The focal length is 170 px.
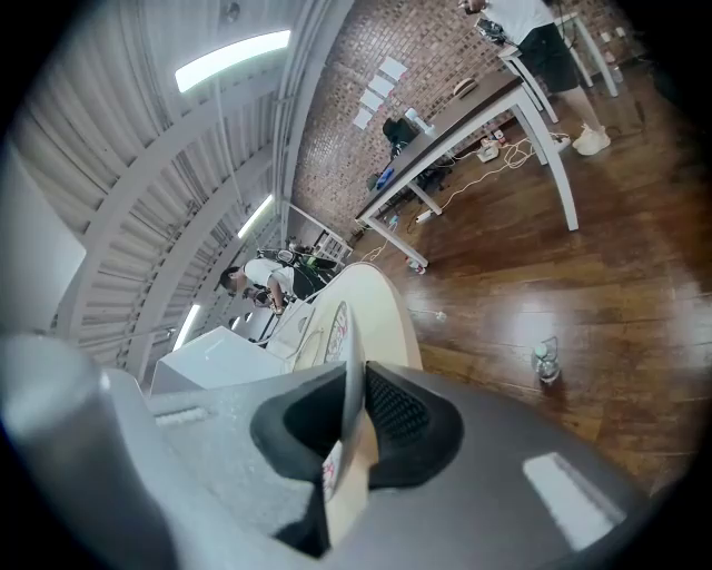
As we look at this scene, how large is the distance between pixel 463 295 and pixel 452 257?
36.8 cm

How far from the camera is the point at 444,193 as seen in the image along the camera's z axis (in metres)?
1.72

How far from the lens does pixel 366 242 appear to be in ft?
11.80

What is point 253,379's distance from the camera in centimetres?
27.9

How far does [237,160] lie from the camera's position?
211.5 centimetres

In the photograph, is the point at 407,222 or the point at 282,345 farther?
the point at 407,222

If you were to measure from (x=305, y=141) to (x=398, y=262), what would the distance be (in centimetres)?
292.7

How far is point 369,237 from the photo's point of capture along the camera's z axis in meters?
3.57

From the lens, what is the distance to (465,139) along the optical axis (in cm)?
156.1

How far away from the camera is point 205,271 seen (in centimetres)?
307.5

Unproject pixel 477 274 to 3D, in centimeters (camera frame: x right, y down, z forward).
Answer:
(71.8, -5.0, 91.4)

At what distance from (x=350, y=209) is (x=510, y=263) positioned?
3658mm

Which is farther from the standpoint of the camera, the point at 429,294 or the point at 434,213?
the point at 434,213

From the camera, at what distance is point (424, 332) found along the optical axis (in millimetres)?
1059

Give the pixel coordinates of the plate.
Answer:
(336, 333)

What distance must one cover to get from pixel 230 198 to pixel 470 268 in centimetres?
340.9

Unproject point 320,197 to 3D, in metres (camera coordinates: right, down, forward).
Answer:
(-1.002, -2.116, 3.858)
